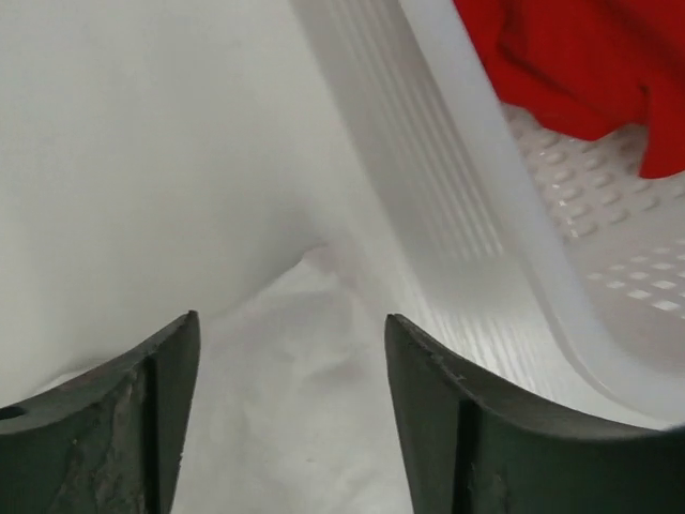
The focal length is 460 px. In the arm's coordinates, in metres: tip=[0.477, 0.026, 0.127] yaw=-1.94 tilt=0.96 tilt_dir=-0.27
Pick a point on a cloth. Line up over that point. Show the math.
Cloth: at (605, 63)
Going straight down, the gripper lands at: (321, 314)
Error right in the picture ≈ 0.127 m
Error up in the picture ≈ 0.108 m
Picture right, in the arm's axes = (cos(yaw), sin(yaw)) = (cos(-1.94), sin(-1.94)) = (-0.361, -0.933)
Picture up, in the arm's axes = (-sin(yaw), cos(yaw)) = (0.933, -0.361)
Move = error right × picture right + error up × picture up = 0.127 × (-0.361, -0.933) + 0.108 × (0.933, -0.361) = (0.055, -0.157) m
Target = tip + move = (0.477, 0.026) + (0.055, -0.157) = (0.532, -0.131) m
Distance to move = √(0.055² + (-0.157)²) = 0.166 m
Already lined up (within 0.02 m)? 0.166 ≥ 0.02, so no
